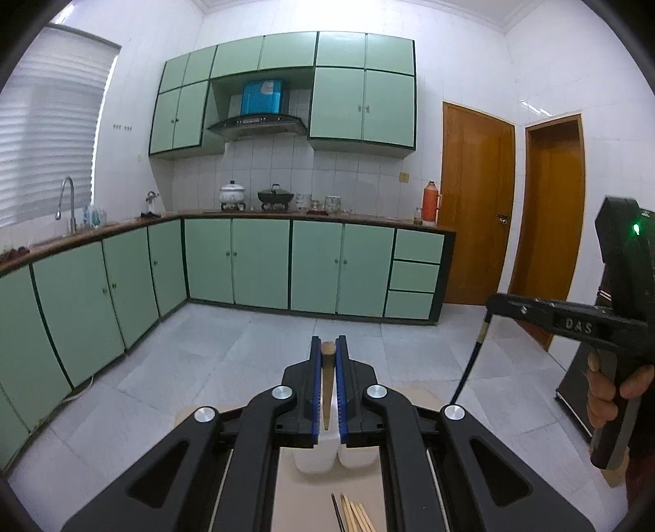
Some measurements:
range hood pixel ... 258,123
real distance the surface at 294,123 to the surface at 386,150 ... 0.7 m
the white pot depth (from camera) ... 1.9 m
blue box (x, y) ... 263,96
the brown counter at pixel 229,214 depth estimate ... 1.7 m
